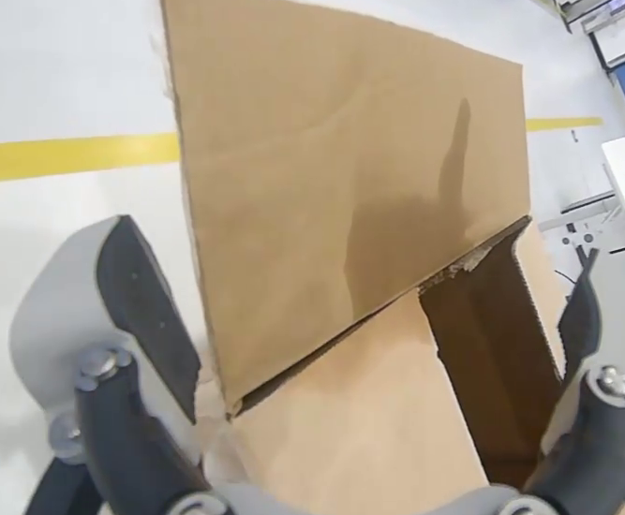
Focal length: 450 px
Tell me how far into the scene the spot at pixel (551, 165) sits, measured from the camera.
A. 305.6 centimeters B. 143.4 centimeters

A.

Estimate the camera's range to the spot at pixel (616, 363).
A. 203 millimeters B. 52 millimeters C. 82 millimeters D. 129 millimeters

C.

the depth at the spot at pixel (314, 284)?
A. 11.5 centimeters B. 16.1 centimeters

B.

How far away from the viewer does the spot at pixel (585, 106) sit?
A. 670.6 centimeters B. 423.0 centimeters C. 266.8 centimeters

B.

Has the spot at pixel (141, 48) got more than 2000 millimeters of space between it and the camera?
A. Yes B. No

B.

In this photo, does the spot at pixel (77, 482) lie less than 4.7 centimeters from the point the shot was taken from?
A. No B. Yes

A.

